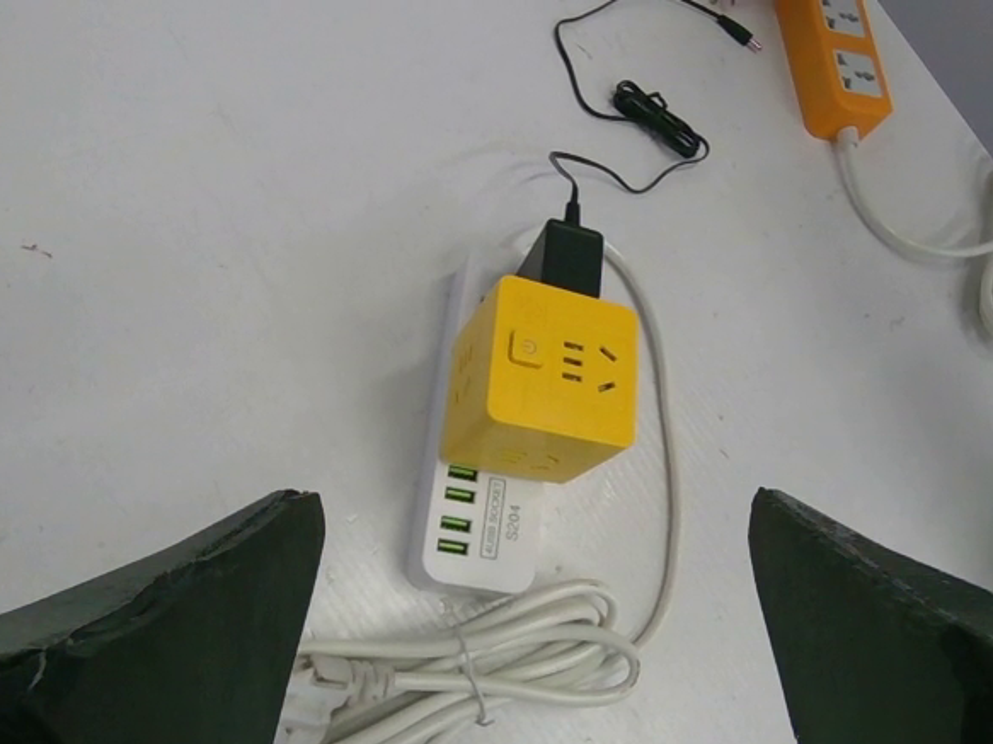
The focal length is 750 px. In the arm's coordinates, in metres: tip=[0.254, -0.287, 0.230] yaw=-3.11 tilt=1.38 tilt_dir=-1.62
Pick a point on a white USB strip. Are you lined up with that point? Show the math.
White USB strip: at (476, 518)
Where the gripper would land if lowered vertically: (362, 626)
Offset right in the image ≈ 0.035 m
Offset up in the image ≈ 0.041 m
Image right, in the arm's axes = (cos(yaw), sin(yaw)) = (cos(-3.11), sin(-3.11)) = (-1.000, -0.032)
Image up, in the arm's axes = (-sin(yaw), cos(yaw)) = (0.032, -1.000)
Move = offset right · image right + offset up · image up = 0.035 · (-1.000, -0.032) + 0.041 · (0.032, -1.000) = (-0.034, -0.042) m
Target = tip + move = (0.254, -0.287) + (-0.034, -0.042) = (0.220, -0.329) m
Length of the move = √((-0.034)² + (-0.042)²) = 0.054 m
Lined up (within 0.02 m)? 0.054 ≥ 0.02, so no
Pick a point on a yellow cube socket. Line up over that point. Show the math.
Yellow cube socket: at (544, 373)
Where the gripper would land if lowered vertically: (362, 626)
Offset right in the image ≈ 0.039 m
Offset up in the image ≈ 0.078 m
Image right, in the arm's axes = (cos(yaw), sin(yaw)) = (cos(-3.11), sin(-3.11)) = (-1.000, -0.032)
Image up, in the arm's axes = (-sin(yaw), cos(yaw)) = (0.032, -1.000)
Move = offset right · image right + offset up · image up = 0.039 · (-1.000, -0.032) + 0.078 · (0.032, -1.000) = (-0.037, -0.079) m
Target = tip + move = (0.254, -0.287) + (-0.037, -0.079) = (0.217, -0.366) m
Length of the move = √((-0.037)² + (-0.079)²) = 0.087 m
Lined up before the move (within 0.02 m)? 0.087 ≥ 0.02, so no
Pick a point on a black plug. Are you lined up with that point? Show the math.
Black plug: at (569, 254)
Where the gripper would land if lowered vertically: (362, 626)
Offset right in the image ≈ 0.054 m
Offset up in the image ≈ 0.141 m
Image right, in the arm's axes = (cos(yaw), sin(yaw)) = (cos(-3.11), sin(-3.11)) = (-1.000, -0.032)
Image up, in the arm's axes = (-sin(yaw), cos(yaw)) = (0.032, -1.000)
Move = offset right · image right + offset up · image up = 0.054 · (-1.000, -0.032) + 0.141 · (0.032, -1.000) = (-0.049, -0.143) m
Target = tip + move = (0.254, -0.287) + (-0.049, -0.143) = (0.205, -0.430) m
Length of the move = √((-0.049)² + (-0.143)²) = 0.151 m
Lined up (within 0.02 m)? 0.151 ≥ 0.02, so no
